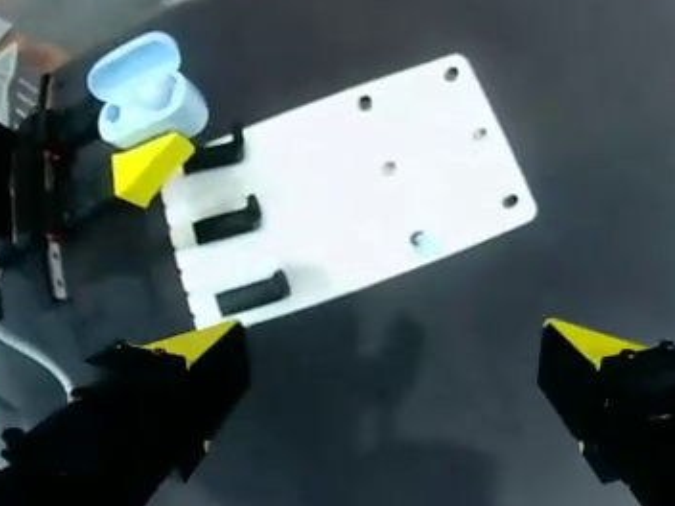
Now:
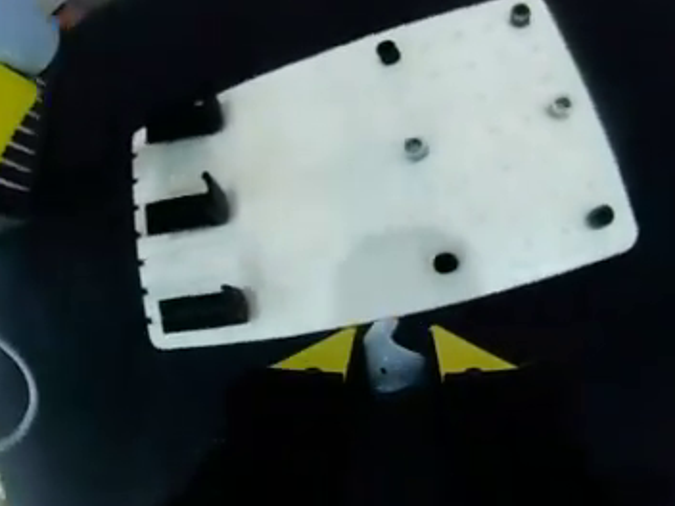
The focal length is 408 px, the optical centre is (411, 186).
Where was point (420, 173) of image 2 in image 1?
[395, 184]
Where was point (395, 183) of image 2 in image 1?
[380, 191]
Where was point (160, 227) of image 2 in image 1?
[205, 238]
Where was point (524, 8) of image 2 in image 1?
[454, 69]
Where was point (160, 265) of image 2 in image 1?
[205, 268]
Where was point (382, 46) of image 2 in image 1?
[362, 99]
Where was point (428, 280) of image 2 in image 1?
[408, 251]
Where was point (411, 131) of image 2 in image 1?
[387, 156]
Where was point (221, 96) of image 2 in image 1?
[244, 135]
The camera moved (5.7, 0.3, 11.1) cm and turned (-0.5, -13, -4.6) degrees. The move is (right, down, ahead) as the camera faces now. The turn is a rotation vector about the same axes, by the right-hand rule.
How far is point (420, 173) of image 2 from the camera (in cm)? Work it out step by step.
Same point in image 1: (395, 184)
Lens distortion: small
With the camera's turn undone = (395, 184) rotated by (0.5, 13, 4.6) degrees = (489, 183)
Shift in x = 489 - 420 = 69 px
Pixels from centre = 489 - 411 = 78 px
Depth = (focal length * move right - pixels from centre * move ahead) / shift = (408 * 5.7 - 78 * 11.1) / 69 = (2325.6 - 865.8) / 69 = 1459.8 / 69 = 21.2 cm
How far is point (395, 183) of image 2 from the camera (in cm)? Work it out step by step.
Same point in image 1: (380, 191)
Lens distortion: small
With the camera's turn undone = (380, 191) rotated by (0.5, 13, 4.6) degrees = (473, 189)
Shift in x = 473 - 395 = 78 px
Pixels from centre = 473 - 411 = 62 px
Depth = (focal length * move right - pixels from centre * move ahead) / shift = (408 * 5.7 - 62 * 11.1) / 78 = (2325.6 - 688.2) / 78 = 1637.4 / 78 = 21.0 cm
